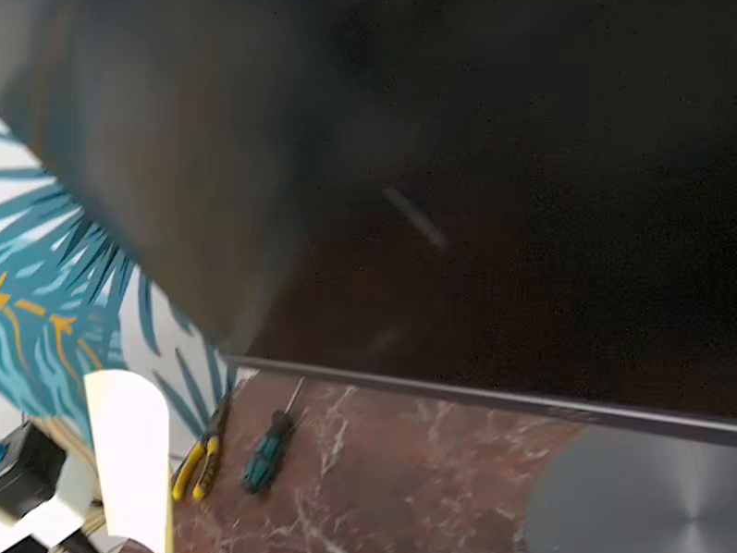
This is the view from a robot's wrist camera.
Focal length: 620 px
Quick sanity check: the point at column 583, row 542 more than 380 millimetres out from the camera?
Yes
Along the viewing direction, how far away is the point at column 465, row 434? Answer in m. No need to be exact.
Its depth is about 0.63 metres.
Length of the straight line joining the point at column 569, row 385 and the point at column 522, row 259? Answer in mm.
Roughly 88 millimetres in a straight line.
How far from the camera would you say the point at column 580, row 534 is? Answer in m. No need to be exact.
About 0.50 metres.
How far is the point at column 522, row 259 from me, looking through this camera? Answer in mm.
I'd say 300 millimetres.
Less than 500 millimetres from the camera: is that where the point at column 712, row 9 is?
Yes
